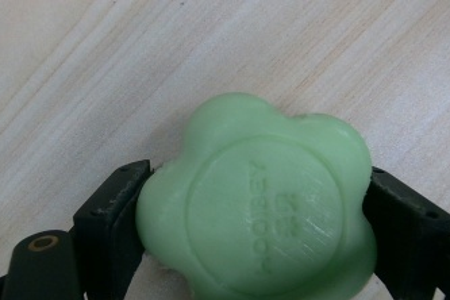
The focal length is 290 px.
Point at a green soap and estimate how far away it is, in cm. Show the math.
Pixel: (252, 222)
Endpoints: (138, 208), (361, 208)
Apparent size = 361 − 138 = 223 px
Actual size ≈ 5.3 cm
Depth = focal length × actual size / apparent size = 290 × 5.3 / 223 = 6.9 cm
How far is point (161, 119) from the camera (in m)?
0.106
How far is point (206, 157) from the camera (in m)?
0.066
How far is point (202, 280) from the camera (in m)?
0.068
